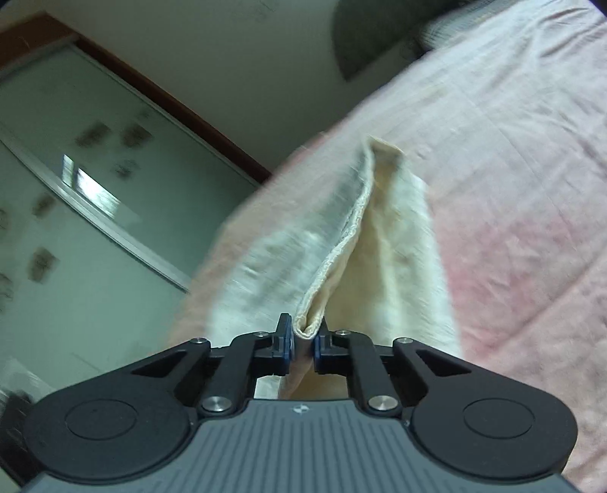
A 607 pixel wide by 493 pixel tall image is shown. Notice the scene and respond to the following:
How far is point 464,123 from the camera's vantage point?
0.803 feet

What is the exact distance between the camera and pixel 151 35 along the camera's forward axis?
1.13m

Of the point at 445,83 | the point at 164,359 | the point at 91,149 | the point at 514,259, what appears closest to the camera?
the point at 164,359

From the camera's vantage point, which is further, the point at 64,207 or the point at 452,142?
the point at 64,207

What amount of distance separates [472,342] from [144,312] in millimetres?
1052

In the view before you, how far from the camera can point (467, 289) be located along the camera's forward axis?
151 millimetres

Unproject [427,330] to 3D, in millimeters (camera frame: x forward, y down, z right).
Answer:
(142, 40, 71)

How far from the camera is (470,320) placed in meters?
0.14

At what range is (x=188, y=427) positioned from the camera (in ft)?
0.16

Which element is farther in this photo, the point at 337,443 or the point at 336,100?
the point at 336,100

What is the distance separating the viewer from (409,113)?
36.8cm

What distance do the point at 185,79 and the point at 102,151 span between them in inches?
26.71

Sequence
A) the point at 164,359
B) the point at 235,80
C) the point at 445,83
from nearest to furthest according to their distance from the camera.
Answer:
1. the point at 164,359
2. the point at 445,83
3. the point at 235,80

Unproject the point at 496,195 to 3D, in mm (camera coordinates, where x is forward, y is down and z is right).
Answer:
(168, -46, 145)

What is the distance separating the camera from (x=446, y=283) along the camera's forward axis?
6.43 inches

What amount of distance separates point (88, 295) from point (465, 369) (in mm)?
1101

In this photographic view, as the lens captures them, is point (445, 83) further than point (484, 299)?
Yes

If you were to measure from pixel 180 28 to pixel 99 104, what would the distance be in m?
0.62

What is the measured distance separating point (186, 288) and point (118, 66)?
5.006 feet

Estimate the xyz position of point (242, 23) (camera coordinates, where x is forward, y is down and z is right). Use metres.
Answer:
(1.041, -1.181, -0.282)

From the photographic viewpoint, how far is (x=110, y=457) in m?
0.03

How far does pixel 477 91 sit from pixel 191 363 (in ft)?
1.26

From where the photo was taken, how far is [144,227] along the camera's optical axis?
1059 mm
